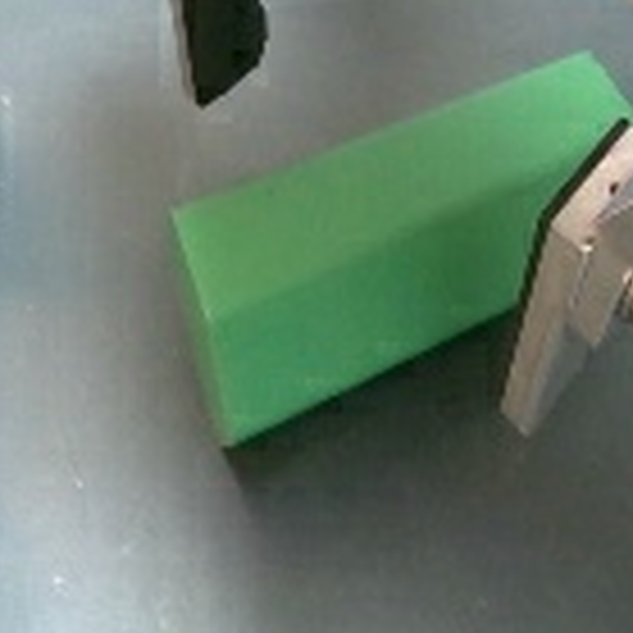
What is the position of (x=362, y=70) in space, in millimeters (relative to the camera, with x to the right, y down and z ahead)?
(14, -55, 213)

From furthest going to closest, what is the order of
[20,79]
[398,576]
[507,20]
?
[507,20], [20,79], [398,576]

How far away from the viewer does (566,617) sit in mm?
142

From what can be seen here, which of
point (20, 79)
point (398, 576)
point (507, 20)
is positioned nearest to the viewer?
point (398, 576)

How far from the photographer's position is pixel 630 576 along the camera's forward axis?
0.479 ft

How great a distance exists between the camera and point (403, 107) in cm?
20.7

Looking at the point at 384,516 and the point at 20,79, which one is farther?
the point at 20,79

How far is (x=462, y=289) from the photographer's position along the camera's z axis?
14.8 centimetres

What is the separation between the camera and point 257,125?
0.201 meters

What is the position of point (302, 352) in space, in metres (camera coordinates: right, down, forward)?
(-0.003, 0.005, 0.137)

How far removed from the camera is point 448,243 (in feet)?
0.466

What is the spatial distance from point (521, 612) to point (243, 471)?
62 mm

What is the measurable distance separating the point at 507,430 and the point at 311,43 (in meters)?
0.109

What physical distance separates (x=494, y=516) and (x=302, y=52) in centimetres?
12.0

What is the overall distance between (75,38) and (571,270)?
162mm

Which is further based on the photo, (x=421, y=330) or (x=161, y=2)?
(x=161, y=2)

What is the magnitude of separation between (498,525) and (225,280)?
0.231ft

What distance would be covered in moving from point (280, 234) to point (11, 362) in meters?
0.072

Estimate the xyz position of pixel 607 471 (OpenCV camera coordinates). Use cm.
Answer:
(6.5, 2.6, 15.7)

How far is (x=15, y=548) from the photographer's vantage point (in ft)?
0.471

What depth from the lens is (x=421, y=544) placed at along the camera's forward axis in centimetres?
14.7

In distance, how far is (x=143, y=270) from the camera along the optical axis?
0.176 metres
